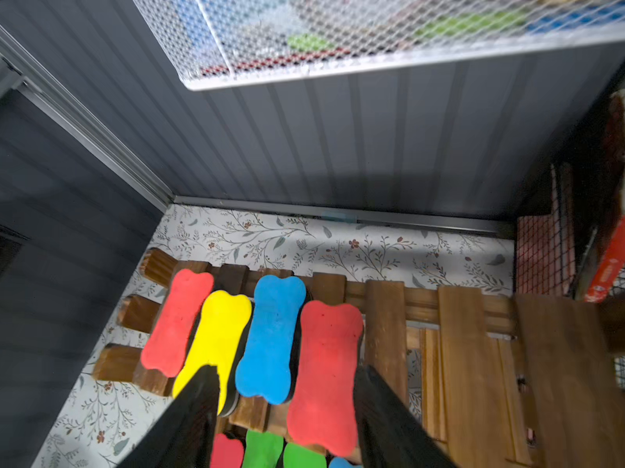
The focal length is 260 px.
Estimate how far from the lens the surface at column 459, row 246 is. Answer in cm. About 46.2 centimetres
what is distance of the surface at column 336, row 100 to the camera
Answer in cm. About 34.9 centimetres
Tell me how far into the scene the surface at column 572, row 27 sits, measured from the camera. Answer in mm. About 144 millimetres
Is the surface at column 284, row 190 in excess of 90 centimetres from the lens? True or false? False
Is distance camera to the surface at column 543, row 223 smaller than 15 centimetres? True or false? False
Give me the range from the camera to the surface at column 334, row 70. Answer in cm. About 17.8 centimetres
